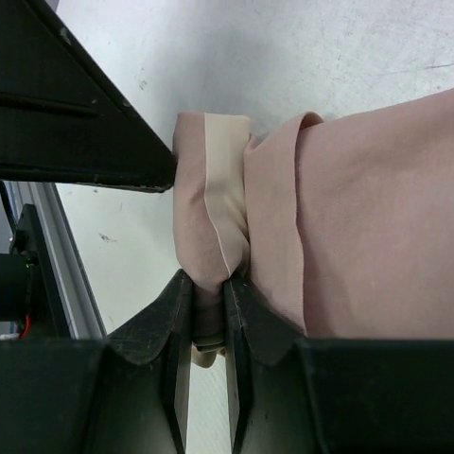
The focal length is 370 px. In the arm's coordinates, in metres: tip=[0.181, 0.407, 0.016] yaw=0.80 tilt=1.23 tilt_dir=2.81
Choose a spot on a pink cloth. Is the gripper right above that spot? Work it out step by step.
Pink cloth: at (381, 210)
Spot straight below the gripper: (224, 273)
Error right in the image ≈ 0.068 m
Error up in the image ≈ 0.016 m
Image right, in the arm's axes = (cos(yaw), sin(yaw)) = (cos(0.80), sin(0.80)) = (0.697, 0.717)
Image up, in the arm's axes = (-sin(yaw), cos(yaw)) = (-0.717, 0.697)
Move = error right × image right + error up × image up = 0.068 × (0.697, 0.717) + 0.016 × (-0.717, 0.697) = (0.036, 0.060) m
New position = tip + move = (0.181, 0.407) + (0.036, 0.060) = (0.217, 0.467) m
Distance to move = √(0.036² + 0.060²) = 0.070 m
Lined up (within 0.02 m)? 0.070 ≥ 0.02, so no
